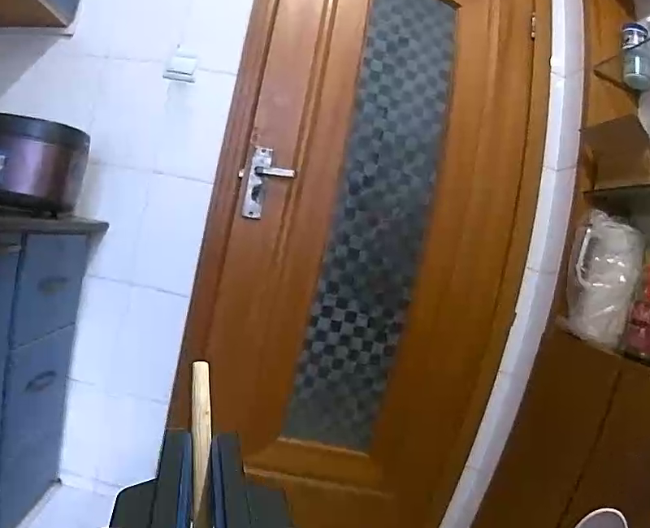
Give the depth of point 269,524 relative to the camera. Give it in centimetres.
8.4 cm.
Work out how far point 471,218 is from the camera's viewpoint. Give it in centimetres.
132.2 cm.
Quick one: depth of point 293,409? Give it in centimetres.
129.2 cm.
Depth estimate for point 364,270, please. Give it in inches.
51.1 in.
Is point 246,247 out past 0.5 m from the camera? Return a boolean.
True
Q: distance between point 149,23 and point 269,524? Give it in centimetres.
139.2 cm.
